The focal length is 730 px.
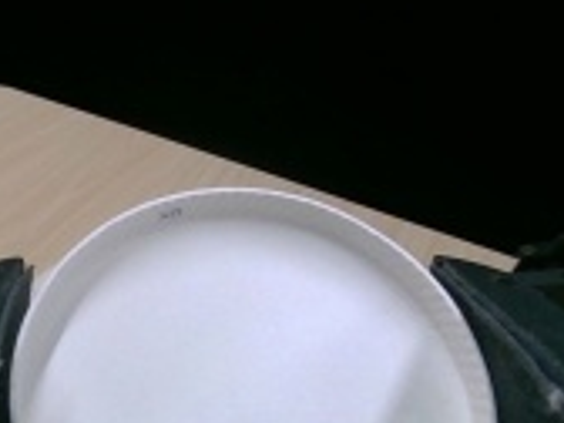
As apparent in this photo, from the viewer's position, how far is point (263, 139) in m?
1.066

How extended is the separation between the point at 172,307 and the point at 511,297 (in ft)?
0.137

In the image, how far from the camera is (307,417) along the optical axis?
0.084 metres

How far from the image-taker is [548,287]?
1.074 ft

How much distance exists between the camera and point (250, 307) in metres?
0.089

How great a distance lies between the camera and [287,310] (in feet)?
0.295

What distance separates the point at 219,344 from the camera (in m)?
0.086

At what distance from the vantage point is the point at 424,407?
0.282 ft

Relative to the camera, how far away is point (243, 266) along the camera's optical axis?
0.092 meters

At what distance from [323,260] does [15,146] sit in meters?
0.512

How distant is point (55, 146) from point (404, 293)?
1.691ft

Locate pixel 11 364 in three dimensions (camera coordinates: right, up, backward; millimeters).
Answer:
(-31, -17, -79)

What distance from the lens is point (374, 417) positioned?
0.085m

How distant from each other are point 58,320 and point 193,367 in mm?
17

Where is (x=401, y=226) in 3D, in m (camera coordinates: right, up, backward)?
(0.085, -0.012, -0.560)

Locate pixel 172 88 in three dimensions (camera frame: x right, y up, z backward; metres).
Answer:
(-0.167, 0.183, -1.098)
